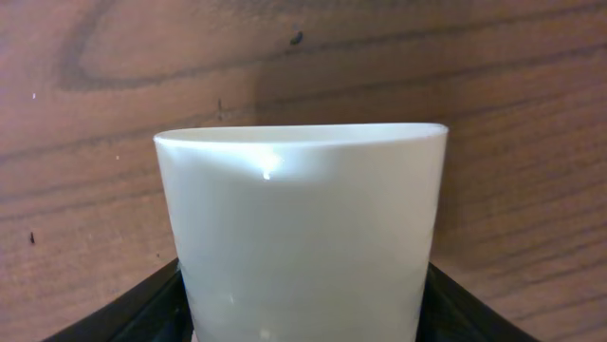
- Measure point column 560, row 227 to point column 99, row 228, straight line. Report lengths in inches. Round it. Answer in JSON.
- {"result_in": 7}
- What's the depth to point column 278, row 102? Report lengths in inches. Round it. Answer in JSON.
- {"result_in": 5}
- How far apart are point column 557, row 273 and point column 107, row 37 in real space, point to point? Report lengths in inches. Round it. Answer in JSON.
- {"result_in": 8}
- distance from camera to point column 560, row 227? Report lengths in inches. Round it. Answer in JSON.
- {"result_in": 4}
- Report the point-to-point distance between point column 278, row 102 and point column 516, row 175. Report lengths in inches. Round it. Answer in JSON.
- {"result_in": 4}
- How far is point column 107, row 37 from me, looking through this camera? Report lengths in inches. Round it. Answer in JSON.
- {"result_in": 6}
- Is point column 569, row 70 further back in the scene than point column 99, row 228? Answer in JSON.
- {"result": false}
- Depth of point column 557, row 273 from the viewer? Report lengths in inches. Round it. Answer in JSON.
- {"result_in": 4}
